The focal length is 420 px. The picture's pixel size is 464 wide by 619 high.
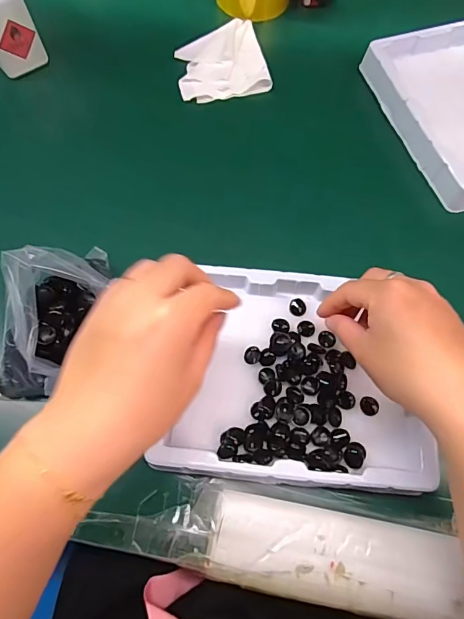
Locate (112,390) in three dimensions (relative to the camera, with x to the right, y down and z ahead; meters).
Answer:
(-0.059, 0.039, 0.207)

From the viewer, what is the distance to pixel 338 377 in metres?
0.351

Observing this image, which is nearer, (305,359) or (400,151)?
(305,359)

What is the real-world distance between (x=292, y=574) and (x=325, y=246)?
309mm

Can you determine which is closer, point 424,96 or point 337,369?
point 337,369

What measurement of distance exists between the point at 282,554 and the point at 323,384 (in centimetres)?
13.0

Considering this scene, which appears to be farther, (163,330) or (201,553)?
(201,553)

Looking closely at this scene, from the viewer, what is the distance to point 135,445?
0.217 metres

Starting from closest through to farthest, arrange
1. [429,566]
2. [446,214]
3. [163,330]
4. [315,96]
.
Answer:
1. [163,330]
2. [429,566]
3. [446,214]
4. [315,96]

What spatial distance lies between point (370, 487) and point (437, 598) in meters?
0.090

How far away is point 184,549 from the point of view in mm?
316

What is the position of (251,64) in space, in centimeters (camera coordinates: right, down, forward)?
(2.3, -29.1, 50.4)

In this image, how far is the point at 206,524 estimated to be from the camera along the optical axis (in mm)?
322

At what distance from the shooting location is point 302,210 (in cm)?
46.5

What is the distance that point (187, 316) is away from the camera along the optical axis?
0.219m

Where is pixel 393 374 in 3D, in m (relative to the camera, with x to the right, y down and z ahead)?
(0.101, 0.040, 0.265)

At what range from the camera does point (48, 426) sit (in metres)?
0.211

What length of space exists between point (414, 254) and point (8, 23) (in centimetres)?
49.0

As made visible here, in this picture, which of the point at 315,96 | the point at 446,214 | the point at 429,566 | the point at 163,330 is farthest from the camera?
the point at 315,96

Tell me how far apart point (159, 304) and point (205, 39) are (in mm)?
443

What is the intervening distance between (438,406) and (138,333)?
6.92 inches

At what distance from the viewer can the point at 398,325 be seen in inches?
10.37

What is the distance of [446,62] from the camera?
0.502 metres
